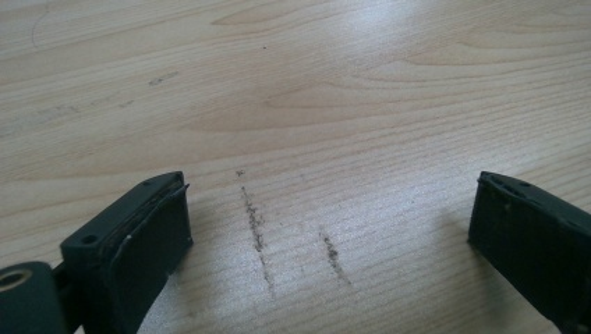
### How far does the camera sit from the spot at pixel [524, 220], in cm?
6.8cm

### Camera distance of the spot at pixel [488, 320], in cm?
8.6cm

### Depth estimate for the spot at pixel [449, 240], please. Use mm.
97mm

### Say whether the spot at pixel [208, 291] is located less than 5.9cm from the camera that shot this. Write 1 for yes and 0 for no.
0

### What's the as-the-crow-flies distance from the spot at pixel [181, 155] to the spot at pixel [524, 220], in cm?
10.4cm

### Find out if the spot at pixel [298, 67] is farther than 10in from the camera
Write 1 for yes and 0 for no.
0

